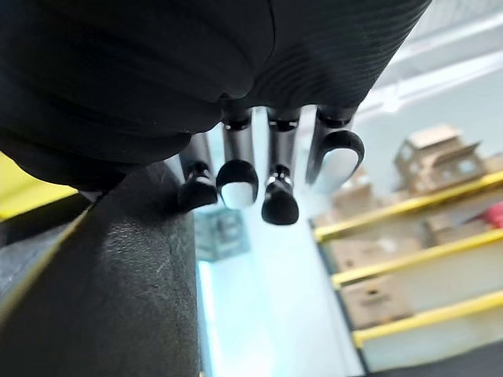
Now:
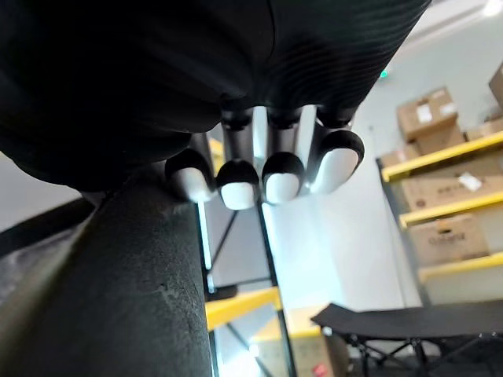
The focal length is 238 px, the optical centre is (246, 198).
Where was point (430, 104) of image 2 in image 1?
hidden
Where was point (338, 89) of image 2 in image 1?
on the gripper
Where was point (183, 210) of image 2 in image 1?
on the gripper
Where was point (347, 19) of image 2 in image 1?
on the gripper
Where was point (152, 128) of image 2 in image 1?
on the gripper
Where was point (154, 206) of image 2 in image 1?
on the gripper
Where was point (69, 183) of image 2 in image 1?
on the gripper
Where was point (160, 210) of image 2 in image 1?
on the gripper
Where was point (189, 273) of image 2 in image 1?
on the gripper
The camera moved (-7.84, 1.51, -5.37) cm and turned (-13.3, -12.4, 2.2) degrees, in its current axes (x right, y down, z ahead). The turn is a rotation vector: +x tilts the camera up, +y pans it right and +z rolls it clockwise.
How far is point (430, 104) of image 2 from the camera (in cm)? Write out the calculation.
Same point in image 1: hidden, so can't triangulate
Depth ≈ 141.0 cm
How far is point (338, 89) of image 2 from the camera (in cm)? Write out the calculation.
Same point in image 1: it moves with the camera, so can't triangulate
Depth ≈ 7.3 cm
